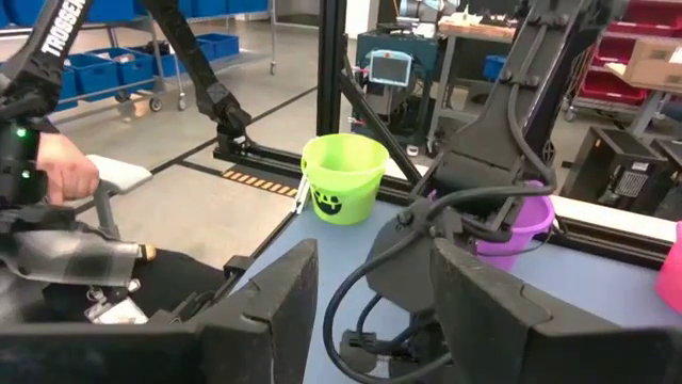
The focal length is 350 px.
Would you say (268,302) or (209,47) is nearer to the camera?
(268,302)

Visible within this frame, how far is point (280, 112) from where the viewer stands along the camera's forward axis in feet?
11.317

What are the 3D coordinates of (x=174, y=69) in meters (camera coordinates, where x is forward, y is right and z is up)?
(3.440, -1.697, 1.246)

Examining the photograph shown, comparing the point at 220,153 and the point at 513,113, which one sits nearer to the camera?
the point at 513,113

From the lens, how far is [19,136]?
0.408 m

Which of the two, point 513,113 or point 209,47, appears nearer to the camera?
point 513,113

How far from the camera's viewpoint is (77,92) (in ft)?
8.818

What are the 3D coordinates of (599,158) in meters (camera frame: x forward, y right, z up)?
(1.936, 1.455, 0.201)

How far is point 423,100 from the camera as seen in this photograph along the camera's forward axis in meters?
2.754

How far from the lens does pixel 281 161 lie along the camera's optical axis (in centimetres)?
76.6

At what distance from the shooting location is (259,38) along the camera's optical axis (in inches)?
208.09

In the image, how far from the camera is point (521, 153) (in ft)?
0.916

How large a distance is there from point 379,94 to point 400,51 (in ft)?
1.218

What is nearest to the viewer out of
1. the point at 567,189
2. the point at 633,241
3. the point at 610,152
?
the point at 633,241

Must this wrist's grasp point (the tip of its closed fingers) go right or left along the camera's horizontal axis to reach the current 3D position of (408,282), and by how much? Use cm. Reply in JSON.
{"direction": "right", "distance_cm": 3.4}

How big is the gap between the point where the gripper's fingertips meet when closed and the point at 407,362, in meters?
0.225

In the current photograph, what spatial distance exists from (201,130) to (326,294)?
2.894m

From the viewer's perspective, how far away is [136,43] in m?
3.508

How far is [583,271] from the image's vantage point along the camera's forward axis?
54.1cm

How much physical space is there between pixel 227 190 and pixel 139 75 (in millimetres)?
1778

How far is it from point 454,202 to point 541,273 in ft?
1.277

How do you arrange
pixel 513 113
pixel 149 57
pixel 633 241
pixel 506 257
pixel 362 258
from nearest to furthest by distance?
1. pixel 513 113
2. pixel 506 257
3. pixel 362 258
4. pixel 633 241
5. pixel 149 57

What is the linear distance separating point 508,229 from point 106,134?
334.1 centimetres

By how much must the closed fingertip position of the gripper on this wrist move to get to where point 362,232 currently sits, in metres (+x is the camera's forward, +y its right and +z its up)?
(0.488, 0.024, -0.047)

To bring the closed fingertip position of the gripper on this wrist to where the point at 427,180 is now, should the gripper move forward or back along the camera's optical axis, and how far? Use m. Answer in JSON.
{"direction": "forward", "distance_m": 0.205}

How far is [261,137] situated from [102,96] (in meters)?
1.385

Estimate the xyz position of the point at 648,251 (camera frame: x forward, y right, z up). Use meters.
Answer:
(0.566, 0.507, -0.095)
